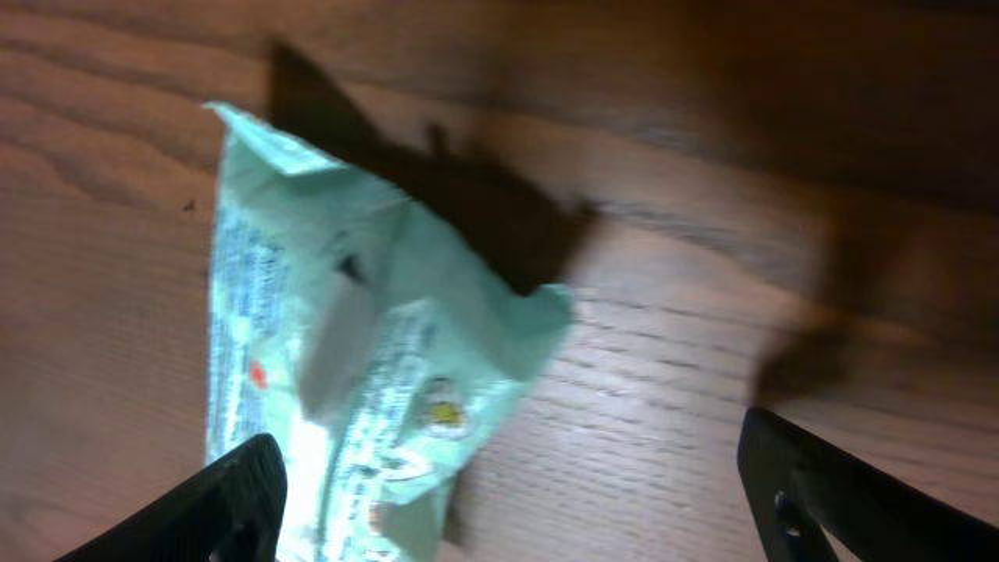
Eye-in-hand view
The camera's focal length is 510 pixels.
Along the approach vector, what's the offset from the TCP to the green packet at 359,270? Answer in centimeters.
0.8 centimeters in the pointing direction.

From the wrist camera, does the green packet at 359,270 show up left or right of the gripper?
Left!

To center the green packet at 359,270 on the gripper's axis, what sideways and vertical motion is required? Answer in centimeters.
Move the gripper 2.3 centimeters to the left and 3.6 centimeters up.

